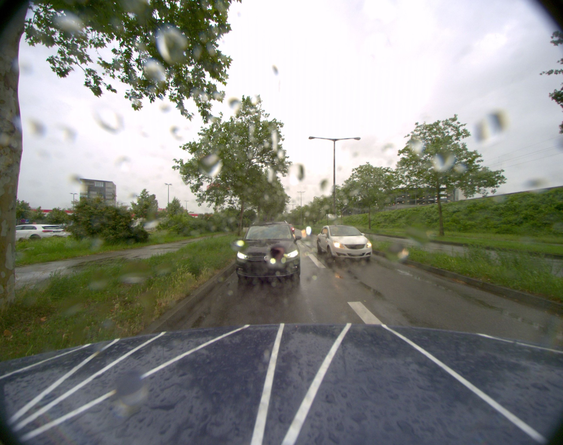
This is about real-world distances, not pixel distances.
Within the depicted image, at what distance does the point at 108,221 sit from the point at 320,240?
45.9 ft

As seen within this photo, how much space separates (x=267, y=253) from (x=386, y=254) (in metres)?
6.01

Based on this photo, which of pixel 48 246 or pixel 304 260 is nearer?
pixel 304 260

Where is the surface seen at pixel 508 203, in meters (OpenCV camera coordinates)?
(29.61, -2.76, 25.91)

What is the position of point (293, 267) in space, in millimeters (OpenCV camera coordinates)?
(274, 1093, 5076)

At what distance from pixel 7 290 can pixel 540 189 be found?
1827 inches

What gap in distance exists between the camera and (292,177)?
58.8 feet

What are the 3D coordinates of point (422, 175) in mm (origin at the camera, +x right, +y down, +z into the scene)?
(13391, -4707, 18984)

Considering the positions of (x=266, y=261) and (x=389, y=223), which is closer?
(x=266, y=261)

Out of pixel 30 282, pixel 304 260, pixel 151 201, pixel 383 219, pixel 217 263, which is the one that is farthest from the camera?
pixel 383 219

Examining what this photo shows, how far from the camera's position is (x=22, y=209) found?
32264 millimetres

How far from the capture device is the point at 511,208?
83.0 feet

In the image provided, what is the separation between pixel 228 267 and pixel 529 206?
35.7 m

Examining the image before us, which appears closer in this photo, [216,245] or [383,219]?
[216,245]

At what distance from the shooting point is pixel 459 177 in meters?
16.7

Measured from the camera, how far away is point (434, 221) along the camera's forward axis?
3614 centimetres

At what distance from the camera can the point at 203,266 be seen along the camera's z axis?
665cm

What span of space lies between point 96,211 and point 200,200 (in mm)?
6750

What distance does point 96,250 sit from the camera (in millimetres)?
11465

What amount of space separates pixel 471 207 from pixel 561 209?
10.9 m

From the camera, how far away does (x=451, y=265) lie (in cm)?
584

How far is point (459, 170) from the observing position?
1653 centimetres

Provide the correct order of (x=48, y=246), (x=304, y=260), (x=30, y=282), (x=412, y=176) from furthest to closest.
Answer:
(x=412, y=176), (x=48, y=246), (x=304, y=260), (x=30, y=282)
